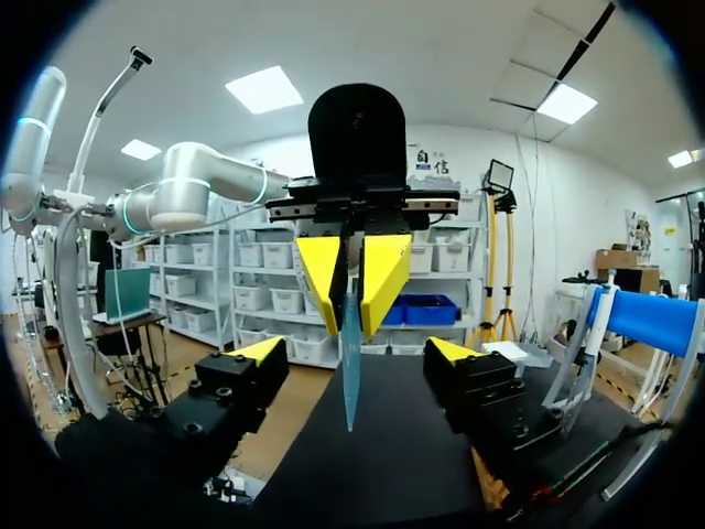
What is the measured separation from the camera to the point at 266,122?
89.42 inches

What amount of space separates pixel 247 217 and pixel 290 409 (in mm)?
1759

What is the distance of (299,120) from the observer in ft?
7.589

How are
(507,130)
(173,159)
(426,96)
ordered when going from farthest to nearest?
1. (507,130)
2. (426,96)
3. (173,159)

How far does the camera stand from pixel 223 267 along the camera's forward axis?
7.449 ft

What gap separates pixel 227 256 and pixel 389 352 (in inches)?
79.88

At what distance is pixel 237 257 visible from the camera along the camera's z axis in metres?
2.281

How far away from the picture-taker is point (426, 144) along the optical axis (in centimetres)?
230.3

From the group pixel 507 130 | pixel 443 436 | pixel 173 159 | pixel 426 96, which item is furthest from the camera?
pixel 507 130

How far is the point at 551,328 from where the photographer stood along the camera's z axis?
6.476 feet

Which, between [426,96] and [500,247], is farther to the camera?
[500,247]

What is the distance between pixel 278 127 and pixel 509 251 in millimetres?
2866

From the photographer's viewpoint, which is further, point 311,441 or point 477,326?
point 477,326

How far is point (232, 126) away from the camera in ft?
7.285

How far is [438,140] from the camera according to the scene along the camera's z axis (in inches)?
89.77

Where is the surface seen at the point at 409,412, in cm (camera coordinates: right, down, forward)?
(10.8, 32.2, 39.6)

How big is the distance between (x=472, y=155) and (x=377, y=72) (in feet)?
4.571

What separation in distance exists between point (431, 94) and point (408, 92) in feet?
0.753

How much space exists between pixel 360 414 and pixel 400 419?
0.081 metres

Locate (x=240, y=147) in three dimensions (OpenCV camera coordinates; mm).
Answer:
(-1635, -1551, 2706)

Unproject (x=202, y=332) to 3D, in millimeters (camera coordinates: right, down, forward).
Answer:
(-1920, 924, 2308)

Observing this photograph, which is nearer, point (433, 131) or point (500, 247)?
point (500, 247)

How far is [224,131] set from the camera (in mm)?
2304
